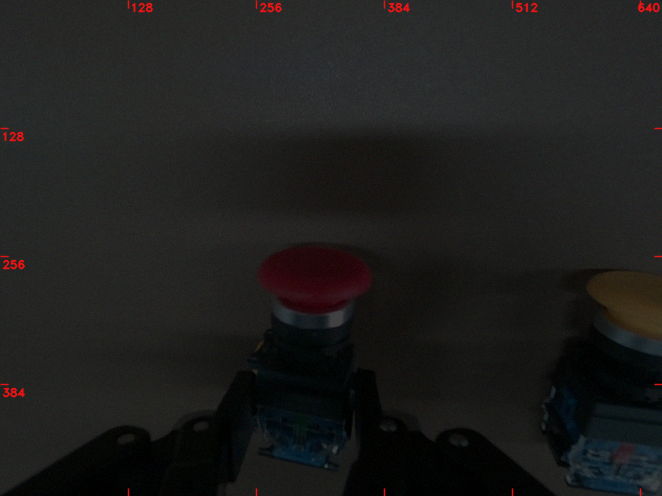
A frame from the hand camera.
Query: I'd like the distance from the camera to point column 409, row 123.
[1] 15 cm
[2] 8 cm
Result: [1]
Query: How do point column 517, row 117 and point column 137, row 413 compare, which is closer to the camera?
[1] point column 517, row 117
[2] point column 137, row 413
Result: [1]
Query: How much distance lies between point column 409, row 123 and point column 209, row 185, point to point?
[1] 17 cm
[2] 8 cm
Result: [2]
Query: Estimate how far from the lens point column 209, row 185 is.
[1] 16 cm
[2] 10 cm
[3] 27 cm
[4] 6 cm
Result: [1]
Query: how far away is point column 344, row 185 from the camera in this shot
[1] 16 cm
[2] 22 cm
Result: [1]
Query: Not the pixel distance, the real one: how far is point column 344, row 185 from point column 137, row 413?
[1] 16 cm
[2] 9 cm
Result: [1]
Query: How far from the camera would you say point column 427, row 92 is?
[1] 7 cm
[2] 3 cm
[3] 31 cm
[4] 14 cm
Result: [4]
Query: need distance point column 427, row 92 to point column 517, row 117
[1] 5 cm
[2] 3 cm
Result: [2]
